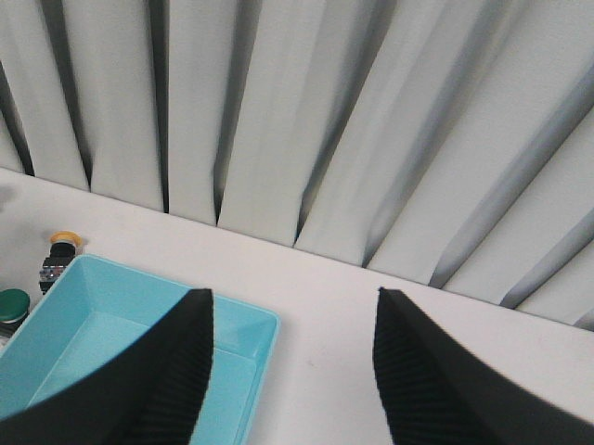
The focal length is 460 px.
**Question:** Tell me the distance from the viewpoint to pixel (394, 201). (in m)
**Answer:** 0.638 m

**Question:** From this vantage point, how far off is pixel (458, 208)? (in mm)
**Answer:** 571 mm

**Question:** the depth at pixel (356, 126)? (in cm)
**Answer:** 51.8 cm

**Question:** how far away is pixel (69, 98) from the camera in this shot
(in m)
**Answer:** 0.606 m

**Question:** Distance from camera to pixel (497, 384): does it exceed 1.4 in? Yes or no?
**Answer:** yes

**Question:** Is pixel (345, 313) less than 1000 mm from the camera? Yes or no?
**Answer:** yes

